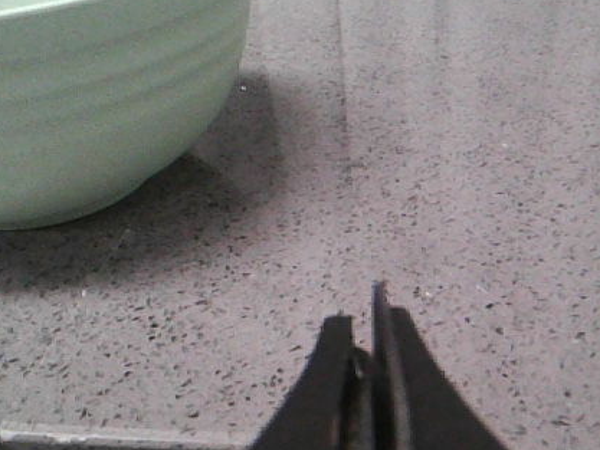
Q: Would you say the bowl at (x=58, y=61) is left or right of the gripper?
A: left
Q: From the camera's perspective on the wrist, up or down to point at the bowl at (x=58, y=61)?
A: up
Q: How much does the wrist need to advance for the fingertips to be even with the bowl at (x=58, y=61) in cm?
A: about 10.0 centimetres
